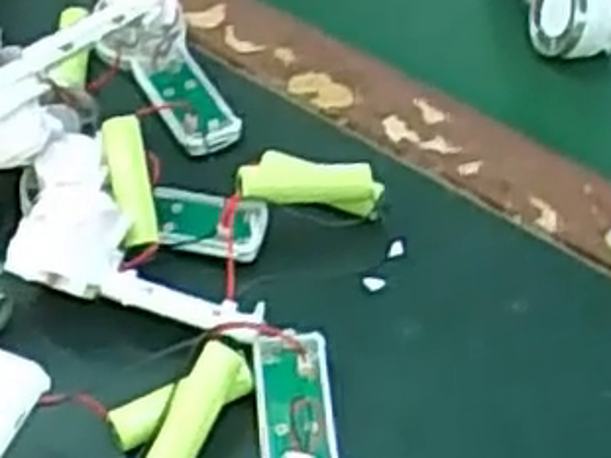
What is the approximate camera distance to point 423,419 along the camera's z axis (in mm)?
450

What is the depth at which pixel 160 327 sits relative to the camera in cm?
45.1

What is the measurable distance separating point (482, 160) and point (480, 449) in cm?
13.3

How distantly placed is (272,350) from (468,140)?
5.63 inches

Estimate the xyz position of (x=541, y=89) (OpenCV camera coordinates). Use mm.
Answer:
(126, -75, 682)

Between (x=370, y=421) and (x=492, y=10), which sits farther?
(x=492, y=10)

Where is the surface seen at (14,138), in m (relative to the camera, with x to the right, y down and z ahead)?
(-0.107, -0.033, 0.472)

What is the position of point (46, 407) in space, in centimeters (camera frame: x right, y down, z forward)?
(-8.6, 5.9, 42.9)

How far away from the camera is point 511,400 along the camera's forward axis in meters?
0.457

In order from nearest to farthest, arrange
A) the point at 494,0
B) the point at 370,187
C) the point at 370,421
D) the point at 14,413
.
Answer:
the point at 14,413
the point at 370,421
the point at 370,187
the point at 494,0

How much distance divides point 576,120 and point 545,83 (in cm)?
2.6

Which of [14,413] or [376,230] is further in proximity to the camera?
[376,230]

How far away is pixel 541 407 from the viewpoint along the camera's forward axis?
45.6 centimetres

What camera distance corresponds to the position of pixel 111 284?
1.495ft

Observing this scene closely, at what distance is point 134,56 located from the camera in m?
0.550

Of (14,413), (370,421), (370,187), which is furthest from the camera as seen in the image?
(370,187)

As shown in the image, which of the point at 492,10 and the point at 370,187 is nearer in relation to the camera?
the point at 370,187

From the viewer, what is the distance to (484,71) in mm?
688

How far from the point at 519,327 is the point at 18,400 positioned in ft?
0.614

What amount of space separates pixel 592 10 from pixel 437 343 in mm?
180

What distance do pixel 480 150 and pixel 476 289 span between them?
0.071 m

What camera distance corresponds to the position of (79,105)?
509mm

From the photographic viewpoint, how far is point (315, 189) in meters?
0.489
